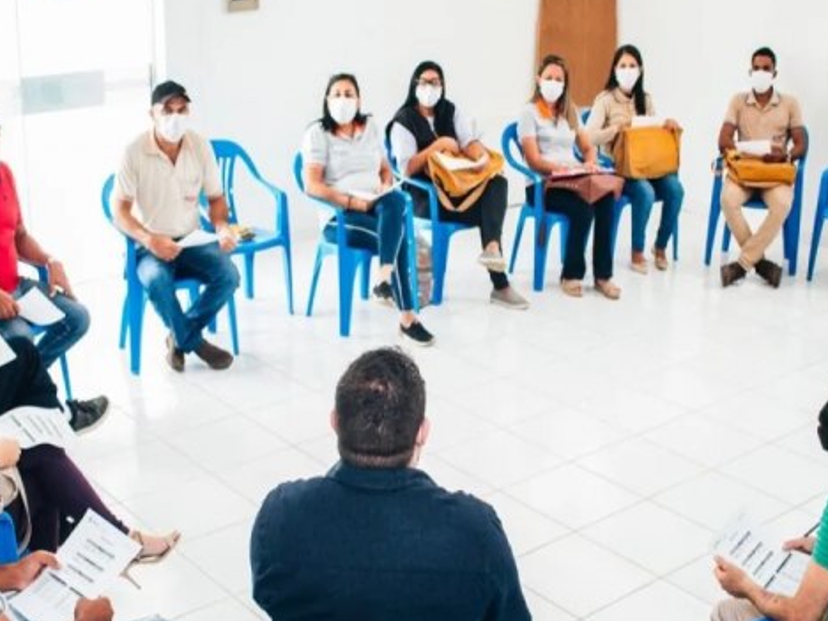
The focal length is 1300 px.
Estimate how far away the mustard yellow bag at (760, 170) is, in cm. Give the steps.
Opposite edges: (725, 167), (795, 177)
Actual size ≈ 38.2 cm
Size in pixels = √((795 − 725)² + (177 − 167)²) = 71 px
Distance from the camera = focal length × actual size / size in pixels = 1300 × 38.2 / 71 = 699.4 cm
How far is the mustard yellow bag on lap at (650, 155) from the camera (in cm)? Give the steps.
Opposite edges: (612, 152), (679, 152)
Actual size ≈ 36.2 cm
Size in pixels = 679 − 612 = 67 px
Distance from the camera = focal length × actual size / size in pixels = 1300 × 36.2 / 67 = 702.4 cm
